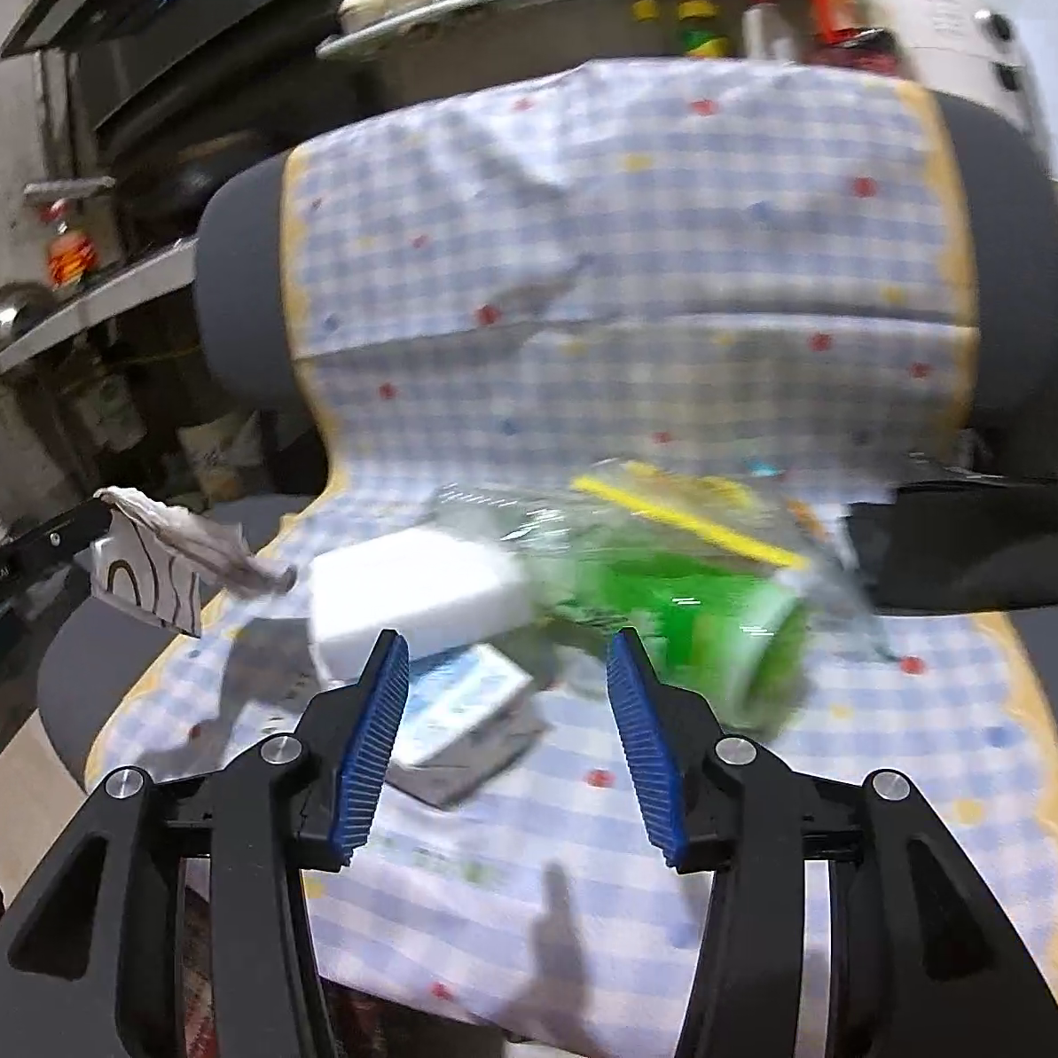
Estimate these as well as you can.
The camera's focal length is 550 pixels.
- In image coordinates where y increases downward, which object has the bigger y value: the small blue-and-white printed packet located at column 464, row 704 or the office chair located at column 251, row 261?
= the small blue-and-white printed packet
- Is a left pan the correct fix for the office chair located at column 251, row 261 being off-centre?
= yes
- Within the frame, could more equal-width items be lined up side by side to the right of the office chair located at column 251, row 261 than to its left?
= yes
- After a quarter turn clockwise of the image, which of the white rectangular foam block located at column 411, row 598 or the office chair located at column 251, row 261 lies closer to the left edge?
= the white rectangular foam block
- If the white rectangular foam block located at column 411, row 598 tows the yellow strip located at column 677, row 518 behind it, which way is the pair heading in the image, left or right?
= left
